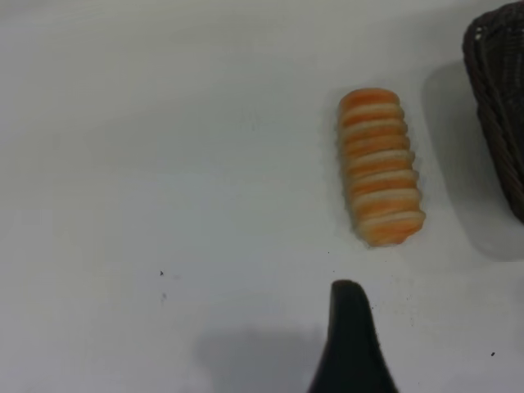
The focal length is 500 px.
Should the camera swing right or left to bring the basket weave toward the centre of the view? Right.
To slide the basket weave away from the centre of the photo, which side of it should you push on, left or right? Left.
